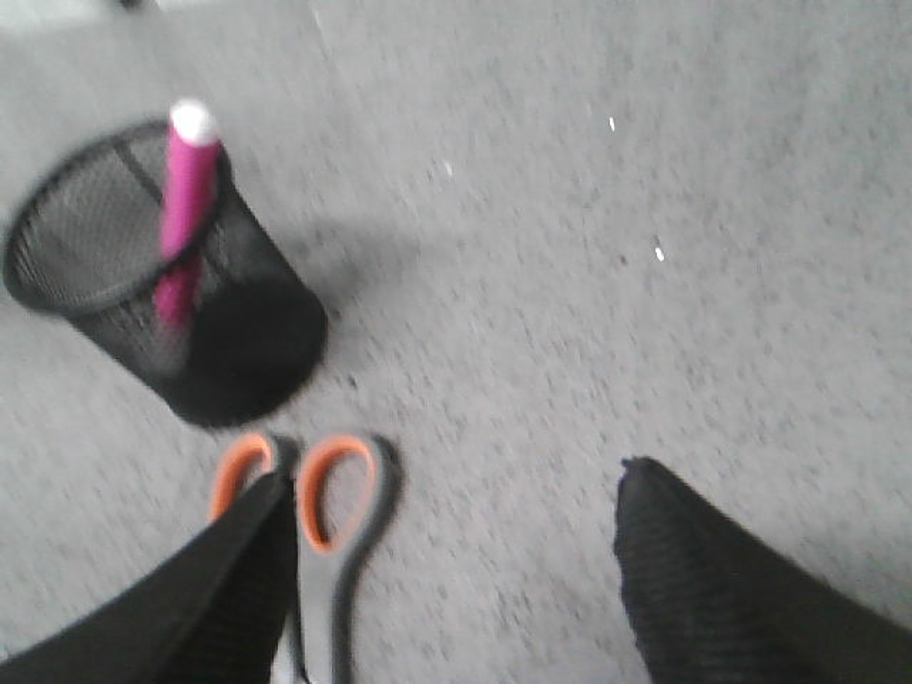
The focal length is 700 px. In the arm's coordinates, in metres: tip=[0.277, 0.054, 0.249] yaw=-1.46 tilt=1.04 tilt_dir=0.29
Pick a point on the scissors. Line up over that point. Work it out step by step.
Scissors: pixel (315, 641)
Spot straight below the gripper: (590, 675)
Gap right in the image ~ -0.090 m
Gap up in the image ~ 0.015 m
Image right, in the arm's axes = (cos(yaw), sin(yaw)) = (cos(-1.46), sin(-1.46)) = (0.111, -0.994)
Image up, in the arm's axes = (-sin(yaw), cos(yaw)) = (0.994, 0.111)
Move = gap right * image right + gap up * image up = -0.090 * (0.111, -0.994) + 0.015 * (0.994, 0.111) = (0.005, 0.091) m
Target = tip + move = (0.277, 0.054) + (0.005, 0.091) = (0.282, 0.145) m
Length of the move = sqrt(0.005**2 + 0.091**2) = 0.091 m
Already lined up (within 0.02 m)? 0.091 >= 0.02, so no
